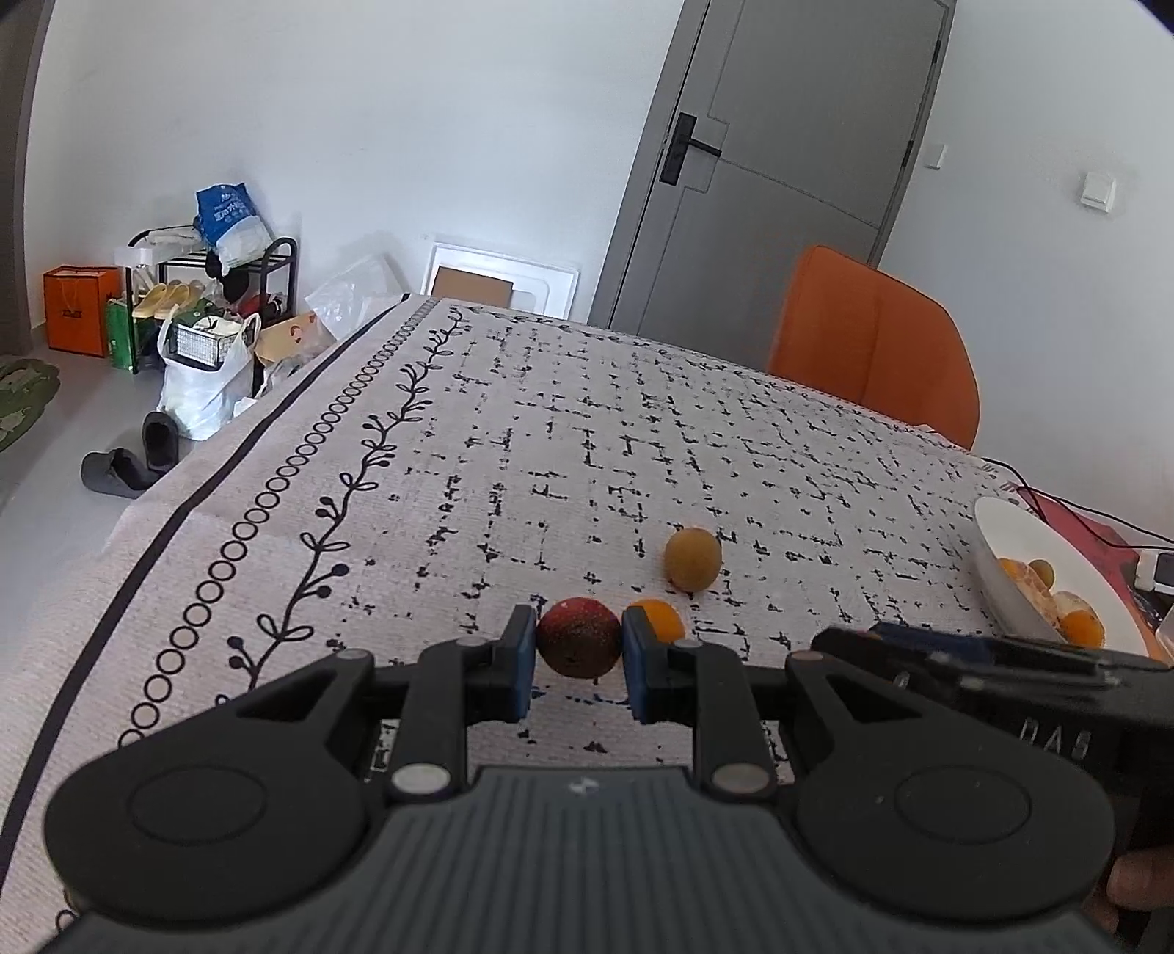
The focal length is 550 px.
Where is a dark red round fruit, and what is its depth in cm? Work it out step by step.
Position in the image: (580, 643)
Edges: (578, 597), (578, 677)
Apparent size = 677 - 597 = 80 px
Actual size ≈ 2.1 cm
Depth = focal length × actual size / apparent size = 550 × 2.1 / 80 = 14.4 cm
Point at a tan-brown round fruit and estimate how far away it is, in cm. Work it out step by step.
Position in the image: (690, 551)
Edges: (693, 528), (693, 592)
Apparent size = 592 - 528 = 64 px
Actual size ≈ 2.8 cm
Depth = focal length × actual size / apparent size = 550 × 2.8 / 64 = 24.1 cm
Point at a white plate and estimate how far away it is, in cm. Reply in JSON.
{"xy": [1009, 531], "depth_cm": 34.1}
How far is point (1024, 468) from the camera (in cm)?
91.9
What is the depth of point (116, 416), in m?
1.274
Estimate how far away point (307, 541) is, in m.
0.193
